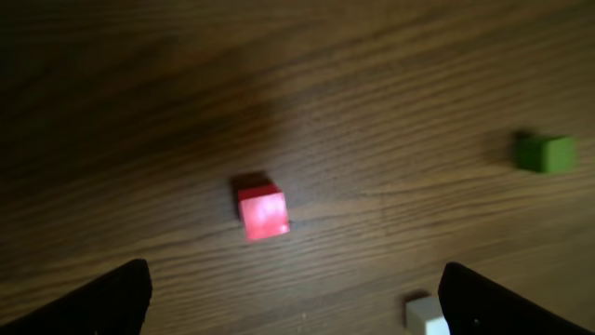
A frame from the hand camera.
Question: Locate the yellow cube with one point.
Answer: I don't see any yellow cube in this image.

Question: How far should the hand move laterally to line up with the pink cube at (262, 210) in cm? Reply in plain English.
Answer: Taken left-right from the claw, the pink cube at (262, 210) is located 2.2 cm left.

